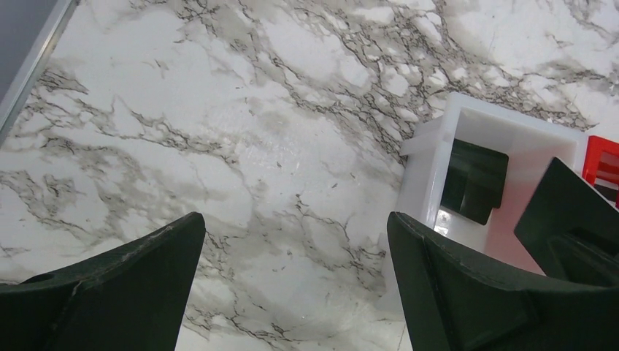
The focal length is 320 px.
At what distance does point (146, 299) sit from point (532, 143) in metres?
0.303

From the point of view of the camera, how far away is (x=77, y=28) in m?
0.276

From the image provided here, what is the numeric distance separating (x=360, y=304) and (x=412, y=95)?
0.683 feet

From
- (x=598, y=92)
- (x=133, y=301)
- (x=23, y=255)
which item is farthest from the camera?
(x=598, y=92)

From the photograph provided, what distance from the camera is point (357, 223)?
30.0 cm

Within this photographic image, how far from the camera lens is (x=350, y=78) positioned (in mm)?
305

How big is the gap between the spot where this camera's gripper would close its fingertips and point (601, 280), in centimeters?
15.5

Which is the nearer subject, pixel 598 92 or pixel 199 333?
pixel 199 333

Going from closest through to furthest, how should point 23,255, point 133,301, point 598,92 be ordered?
point 133,301 → point 23,255 → point 598,92

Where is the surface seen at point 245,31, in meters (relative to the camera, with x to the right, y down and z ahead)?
(-0.063, -0.138, 0.294)

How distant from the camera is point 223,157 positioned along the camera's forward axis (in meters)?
0.287

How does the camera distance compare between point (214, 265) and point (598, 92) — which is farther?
point (598, 92)

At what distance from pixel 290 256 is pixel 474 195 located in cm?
18.4

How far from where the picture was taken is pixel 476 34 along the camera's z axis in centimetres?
32.4

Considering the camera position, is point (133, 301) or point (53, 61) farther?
point (53, 61)

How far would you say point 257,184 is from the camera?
0.290m

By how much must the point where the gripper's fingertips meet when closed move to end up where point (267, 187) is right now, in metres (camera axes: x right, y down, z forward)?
(-0.034, -0.011, 0.142)

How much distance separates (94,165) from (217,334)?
183mm

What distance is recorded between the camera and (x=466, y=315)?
0.077 meters

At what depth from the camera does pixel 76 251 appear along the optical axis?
0.268 m

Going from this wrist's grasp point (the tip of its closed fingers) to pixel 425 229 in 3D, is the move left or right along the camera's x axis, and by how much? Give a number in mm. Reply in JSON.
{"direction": "right", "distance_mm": 49}

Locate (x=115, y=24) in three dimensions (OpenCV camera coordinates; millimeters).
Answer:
(-176, -138, 280)

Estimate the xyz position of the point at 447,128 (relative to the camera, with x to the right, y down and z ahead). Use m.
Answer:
(0.099, -0.037, 0.232)

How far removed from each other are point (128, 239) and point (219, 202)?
83mm

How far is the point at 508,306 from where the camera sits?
0.201 feet

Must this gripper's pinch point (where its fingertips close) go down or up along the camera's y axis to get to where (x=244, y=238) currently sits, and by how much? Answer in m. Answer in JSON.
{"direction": "down", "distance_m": 0.035}
